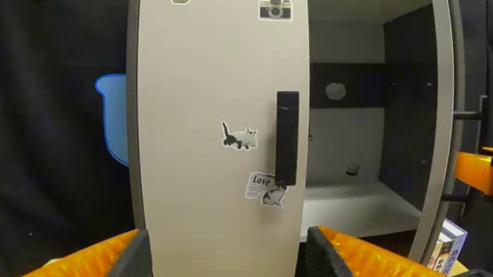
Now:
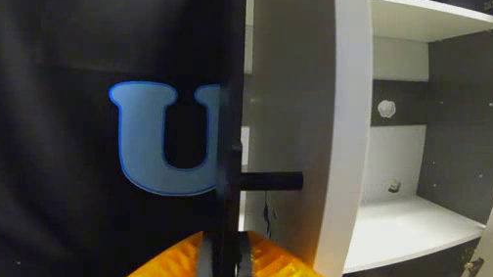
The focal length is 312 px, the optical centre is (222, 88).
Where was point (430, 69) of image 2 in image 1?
[386, 51]
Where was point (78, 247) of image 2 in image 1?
[77, 215]
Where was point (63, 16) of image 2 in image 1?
[57, 24]
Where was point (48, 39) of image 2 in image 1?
[47, 44]
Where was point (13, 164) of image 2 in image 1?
[25, 146]
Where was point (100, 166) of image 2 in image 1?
[91, 146]
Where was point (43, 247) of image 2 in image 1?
[49, 216]
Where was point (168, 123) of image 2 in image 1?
hidden
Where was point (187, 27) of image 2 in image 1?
hidden
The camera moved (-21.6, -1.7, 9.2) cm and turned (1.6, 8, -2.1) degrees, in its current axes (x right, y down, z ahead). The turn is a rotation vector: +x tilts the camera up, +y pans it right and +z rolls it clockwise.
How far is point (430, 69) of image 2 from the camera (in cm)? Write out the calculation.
Same point in image 1: (386, 51)
Lens distortion: too large to triangulate
Depth by eye: about 66.8 cm
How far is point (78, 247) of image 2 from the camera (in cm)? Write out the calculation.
Same point in image 1: (77, 215)
Lens distortion: too large to triangulate
Depth by eye: about 69.5 cm
